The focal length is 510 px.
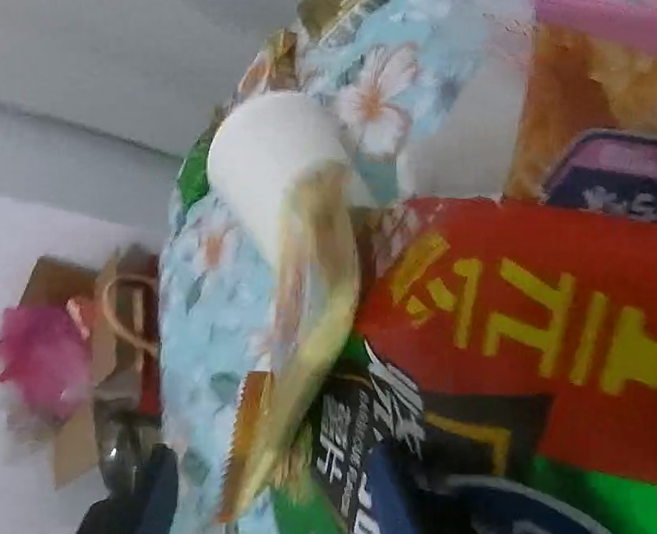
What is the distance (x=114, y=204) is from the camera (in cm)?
111.9

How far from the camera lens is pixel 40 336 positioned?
3.277 feet

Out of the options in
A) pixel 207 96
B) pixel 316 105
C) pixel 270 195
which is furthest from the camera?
pixel 207 96

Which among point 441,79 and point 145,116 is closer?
point 441,79

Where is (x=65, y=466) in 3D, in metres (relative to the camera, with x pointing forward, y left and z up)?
(1.070, 0.659, -0.492)

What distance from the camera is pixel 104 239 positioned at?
1.09m

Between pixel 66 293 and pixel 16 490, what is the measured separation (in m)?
0.57

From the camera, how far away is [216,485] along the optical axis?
0.28m

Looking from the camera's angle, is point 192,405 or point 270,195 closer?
point 270,195

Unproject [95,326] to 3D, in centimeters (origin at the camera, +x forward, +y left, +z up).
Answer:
(102.6, 51.4, -12.3)

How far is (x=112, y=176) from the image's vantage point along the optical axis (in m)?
1.14

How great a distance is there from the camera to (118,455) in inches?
39.96

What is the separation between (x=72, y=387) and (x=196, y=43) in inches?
32.03

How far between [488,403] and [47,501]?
4.678 ft

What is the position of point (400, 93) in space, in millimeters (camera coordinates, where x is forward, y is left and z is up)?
(251, -38, 91)

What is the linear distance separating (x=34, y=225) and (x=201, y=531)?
3.044 ft

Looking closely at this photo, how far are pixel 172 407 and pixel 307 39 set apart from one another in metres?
0.28

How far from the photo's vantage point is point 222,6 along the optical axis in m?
0.92

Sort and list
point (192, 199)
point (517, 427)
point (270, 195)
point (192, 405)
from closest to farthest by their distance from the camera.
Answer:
point (517, 427)
point (270, 195)
point (192, 405)
point (192, 199)

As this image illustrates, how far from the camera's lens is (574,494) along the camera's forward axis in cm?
7.5

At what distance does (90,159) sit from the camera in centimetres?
111.1

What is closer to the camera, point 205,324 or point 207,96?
point 205,324

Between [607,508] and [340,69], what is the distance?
0.28 meters
